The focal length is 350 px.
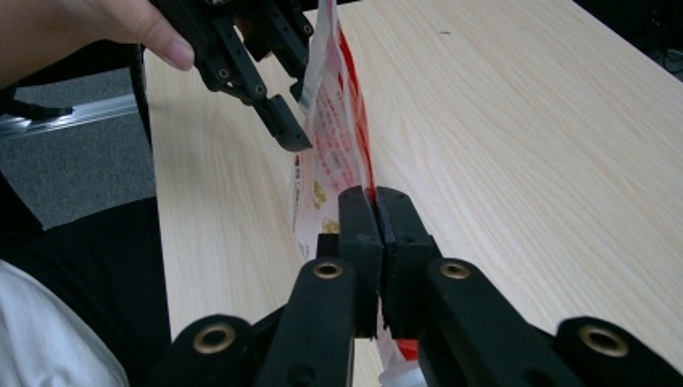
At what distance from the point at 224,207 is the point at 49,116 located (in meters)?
1.24

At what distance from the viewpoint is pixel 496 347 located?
0.05 m

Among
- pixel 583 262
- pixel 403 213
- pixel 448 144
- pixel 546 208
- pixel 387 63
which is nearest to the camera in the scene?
pixel 403 213

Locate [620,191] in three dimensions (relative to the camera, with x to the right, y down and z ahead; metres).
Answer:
(0.265, -0.002, 0.329)

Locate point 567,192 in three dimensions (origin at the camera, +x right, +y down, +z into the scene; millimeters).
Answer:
(214, 0, 328)

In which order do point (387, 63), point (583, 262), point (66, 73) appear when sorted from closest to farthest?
point (583, 262) < point (387, 63) < point (66, 73)

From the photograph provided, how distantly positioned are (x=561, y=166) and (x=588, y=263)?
0.331ft

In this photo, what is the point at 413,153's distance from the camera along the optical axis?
1.150 ft

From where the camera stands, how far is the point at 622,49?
1.458ft

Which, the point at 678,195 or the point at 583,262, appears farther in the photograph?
the point at 678,195

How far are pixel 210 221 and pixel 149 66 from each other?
0.24m

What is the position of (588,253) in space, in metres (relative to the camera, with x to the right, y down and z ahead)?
(0.210, 0.052, 0.295)

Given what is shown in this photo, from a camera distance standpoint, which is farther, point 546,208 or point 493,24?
point 493,24

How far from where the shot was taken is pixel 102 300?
13.38 inches

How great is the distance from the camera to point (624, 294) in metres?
0.28

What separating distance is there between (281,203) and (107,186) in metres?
0.97

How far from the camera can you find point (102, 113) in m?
1.18

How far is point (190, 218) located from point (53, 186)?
103.4 cm

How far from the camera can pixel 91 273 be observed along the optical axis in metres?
0.35

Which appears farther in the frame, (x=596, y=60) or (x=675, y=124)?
(x=596, y=60)

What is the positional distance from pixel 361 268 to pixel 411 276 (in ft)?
0.04

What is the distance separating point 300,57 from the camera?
0.752 ft

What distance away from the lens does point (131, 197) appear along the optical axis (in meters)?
1.03
